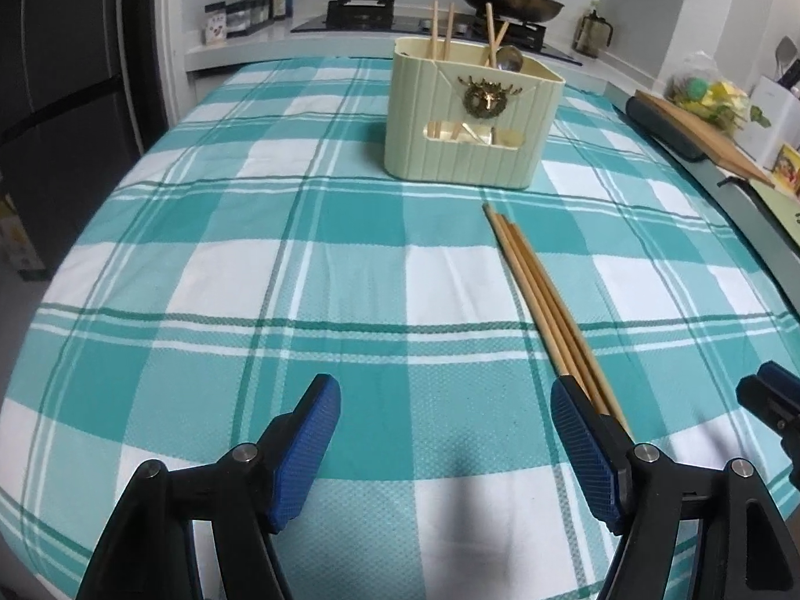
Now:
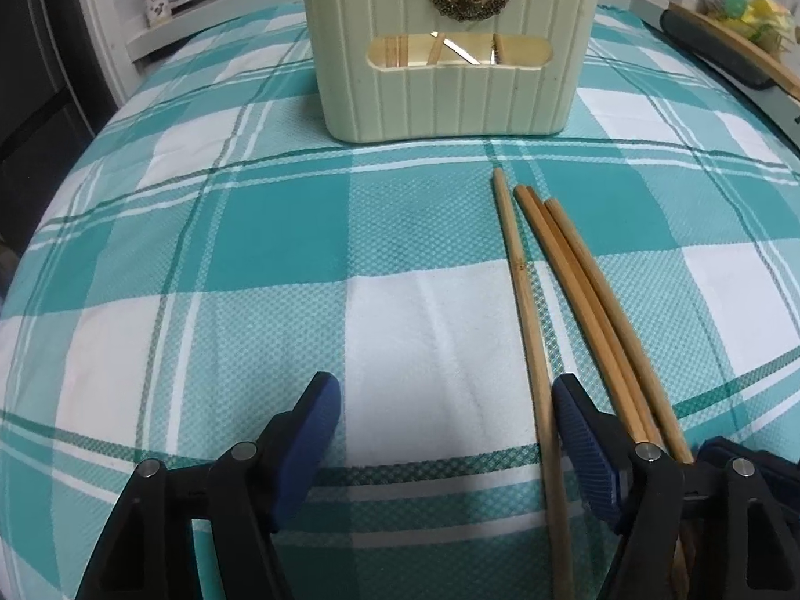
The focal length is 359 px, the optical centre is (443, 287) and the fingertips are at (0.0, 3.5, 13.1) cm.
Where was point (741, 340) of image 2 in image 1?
[628, 305]
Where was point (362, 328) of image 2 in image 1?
[414, 269]
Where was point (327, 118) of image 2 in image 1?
[386, 161]
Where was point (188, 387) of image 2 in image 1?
[307, 286]
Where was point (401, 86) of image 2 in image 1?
[438, 150]
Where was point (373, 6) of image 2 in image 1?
[433, 103]
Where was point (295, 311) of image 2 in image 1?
[376, 257]
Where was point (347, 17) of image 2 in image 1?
[418, 107]
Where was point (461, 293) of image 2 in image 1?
[465, 259]
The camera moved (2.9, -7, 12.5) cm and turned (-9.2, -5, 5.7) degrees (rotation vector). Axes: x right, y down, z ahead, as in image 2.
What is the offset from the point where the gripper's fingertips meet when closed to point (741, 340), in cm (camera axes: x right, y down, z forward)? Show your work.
Match in image 1: (628, 305)
Lens distortion: too large to triangulate
Depth by eye: about 13.0 cm
Right of the camera: about 14.7 cm
Down from the camera: about 2.6 cm
Offset = (right, down, depth) - fingertips = (14.7, 2.6, 13.0) - (0.0, 3.5, 13.1) = (14.7, -0.9, -0.1) cm
Between the fingers? no
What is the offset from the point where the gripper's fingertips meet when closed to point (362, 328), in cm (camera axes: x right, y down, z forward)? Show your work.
Match in image 1: (414, 269)
Lens distortion: small
With the camera's turn undone = (414, 269) rotated by (9.2, 5, -5.7) degrees = (441, 212)
Parallax in y = 212 - 328 = -116 px
Pixels from centre = 212 - 287 = -75 px
Depth = (focal length * move down - pixels from centre * move ahead) / parallax = (359 * (-7) - (-75) * 12.5) / (-116) = (-2513 - (-937.5)) / (-116) = -1575.5 / (-116) = 13.6 cm
Right of the camera = (x - centre x) * depth / focal length = (362 - 443) * 13.6 / 359 = -3.1 cm
Down from the camera = (y - centre y) * depth / focal length = (328 - 287) * 13.6 / 359 = 1.6 cm
Offset = (right, down, depth) - fingertips = (-3.1, 1.6, 13.6) - (0.0, 3.5, 13.1) = (-3.1, -1.9, 0.5) cm
Between the fingers? maybe
